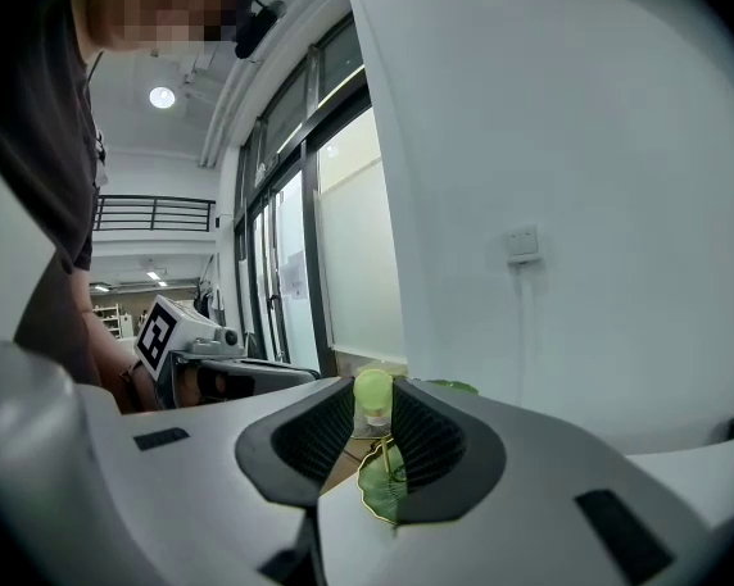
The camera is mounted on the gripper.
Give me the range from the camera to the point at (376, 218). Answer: Relative to the camera, the point at (376, 218) sits at a depth of 111.8cm.
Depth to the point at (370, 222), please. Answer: From where the picture was taken, the point at (370, 222) is about 115.6cm away.
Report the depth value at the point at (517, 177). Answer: In this image, the depth of the point at (517, 177) is roughly 37.3cm.
